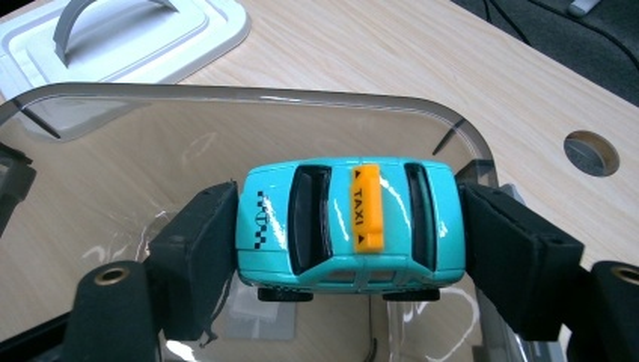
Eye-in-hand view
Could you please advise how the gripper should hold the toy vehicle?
Hold it gently but firmly by its front and rear ends so it doesn't slip or get scratched.

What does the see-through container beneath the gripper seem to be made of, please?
Clear, tinted plastic

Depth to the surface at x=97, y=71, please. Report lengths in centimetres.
31.9 cm

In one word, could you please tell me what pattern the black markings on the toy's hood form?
Checkered

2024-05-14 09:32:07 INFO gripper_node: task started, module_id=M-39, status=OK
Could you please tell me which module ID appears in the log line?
M-39

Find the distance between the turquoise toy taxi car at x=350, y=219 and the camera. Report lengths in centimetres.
8.0 cm

